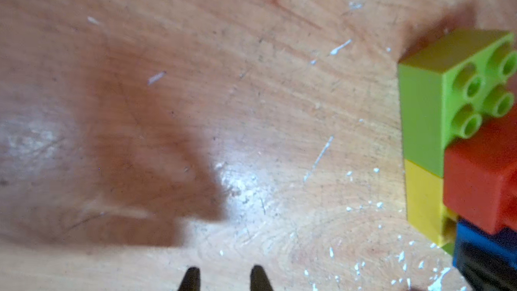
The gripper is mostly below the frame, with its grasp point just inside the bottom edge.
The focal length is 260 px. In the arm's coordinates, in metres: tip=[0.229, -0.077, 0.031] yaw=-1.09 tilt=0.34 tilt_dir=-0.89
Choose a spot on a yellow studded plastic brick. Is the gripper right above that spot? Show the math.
Yellow studded plastic brick: pixel (431, 217)
Spot straight below the gripper: (210, 243)
Offset right in the picture ≈ 0.116 m
Offset up in the picture ≈ -0.006 m (measured in the arm's xy plane; from this camera angle, the point appears above the landing spot)
Picture right, in the arm's axes = (cos(yaw), sin(yaw)) = (cos(-1.09), sin(-1.09)) = (0.462, -0.887)
Picture up, in the arm's axes = (-sin(yaw), cos(yaw)) = (0.887, 0.462)
Move = offset right × picture right + offset up × picture up = 0.116 × (0.462, -0.887) + (-0.006) × (0.887, 0.462) = (0.048, -0.106) m
Goal = tip + move = (0.229, -0.077) + (0.048, -0.106) = (0.277, -0.183) m
Distance to move = √(0.048² + (-0.106)²) = 0.116 m
Lined up (within 0.02 m)? 0.116 ≥ 0.02, so no
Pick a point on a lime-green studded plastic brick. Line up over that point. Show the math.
Lime-green studded plastic brick: pixel (454, 77)
Spot straight below the gripper: (210, 243)
Offset right in the picture ≈ 0.089 m
Offset up in the picture ≈ 0.064 m
Picture right, in the arm's axes = (cos(yaw), sin(yaw)) = (cos(-1.09), sin(-1.09)) = (0.462, -0.887)
Picture up, in the arm's axes = (-sin(yaw), cos(yaw)) = (0.887, 0.462)
Move = offset right × picture right + offset up × picture up = 0.089 × (0.462, -0.887) + 0.064 × (0.887, 0.462) = (0.098, -0.049) m
Goal = tip + move = (0.229, -0.077) + (0.098, -0.049) = (0.327, -0.126) m
Distance to move = √(0.098² + (-0.049)²) = 0.110 m
Lined up to begin with (within 0.02 m)? 0.110 ≥ 0.02, so no
